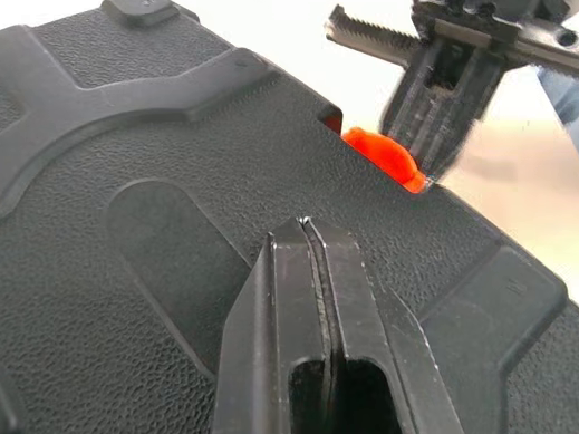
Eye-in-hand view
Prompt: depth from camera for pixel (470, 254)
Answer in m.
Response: 0.110 m

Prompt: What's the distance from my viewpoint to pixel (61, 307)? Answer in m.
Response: 0.090 m

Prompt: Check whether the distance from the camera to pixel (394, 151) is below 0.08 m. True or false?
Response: false

